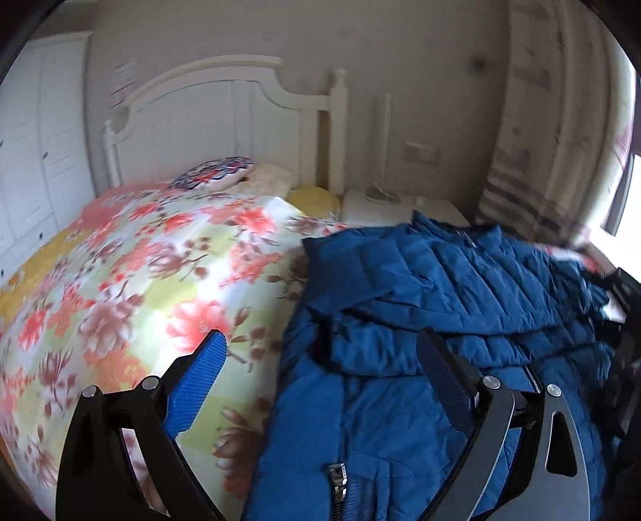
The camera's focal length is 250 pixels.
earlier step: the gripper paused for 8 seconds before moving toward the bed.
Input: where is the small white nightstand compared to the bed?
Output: the nightstand is next to the head of the bed, on its right side.
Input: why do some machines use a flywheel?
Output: a flywheel stores rotational energy and helps keep the machine's speed steady.
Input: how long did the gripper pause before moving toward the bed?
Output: 8 seconds
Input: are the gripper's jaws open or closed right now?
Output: the gripper's jaws are open.
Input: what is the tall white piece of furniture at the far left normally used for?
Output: storing clothes
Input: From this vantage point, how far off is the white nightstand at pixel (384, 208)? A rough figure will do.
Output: 92 cm
